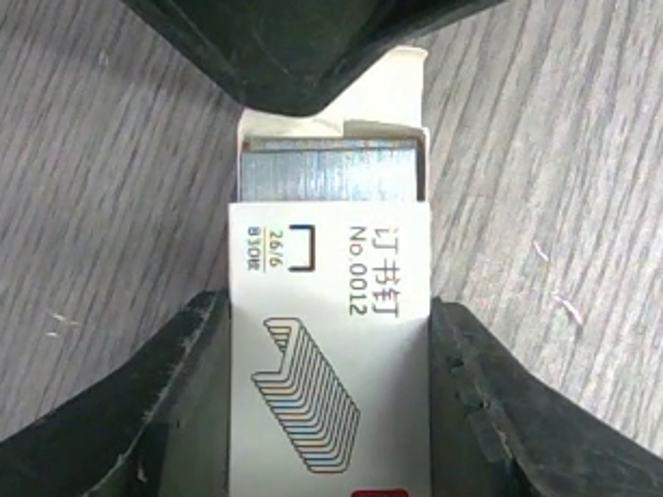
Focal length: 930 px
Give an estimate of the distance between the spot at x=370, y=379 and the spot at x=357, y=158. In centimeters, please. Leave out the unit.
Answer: 3.2
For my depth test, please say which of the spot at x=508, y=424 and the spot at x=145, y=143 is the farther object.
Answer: spot at x=145, y=143
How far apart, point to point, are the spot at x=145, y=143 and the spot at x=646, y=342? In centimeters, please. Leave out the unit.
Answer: 8.9
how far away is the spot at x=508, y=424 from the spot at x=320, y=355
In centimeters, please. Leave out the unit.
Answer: 4.7
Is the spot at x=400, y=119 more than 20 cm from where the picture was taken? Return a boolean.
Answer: False
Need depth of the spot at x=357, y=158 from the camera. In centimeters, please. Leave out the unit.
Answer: 13.8
